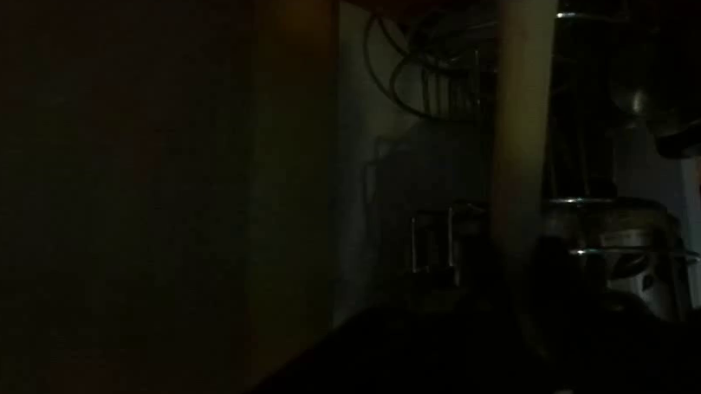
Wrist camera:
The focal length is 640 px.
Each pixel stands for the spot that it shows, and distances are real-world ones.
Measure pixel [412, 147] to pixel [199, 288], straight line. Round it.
25 centimeters
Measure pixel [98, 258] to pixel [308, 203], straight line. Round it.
8 centimeters
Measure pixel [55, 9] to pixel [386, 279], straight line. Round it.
25 centimeters
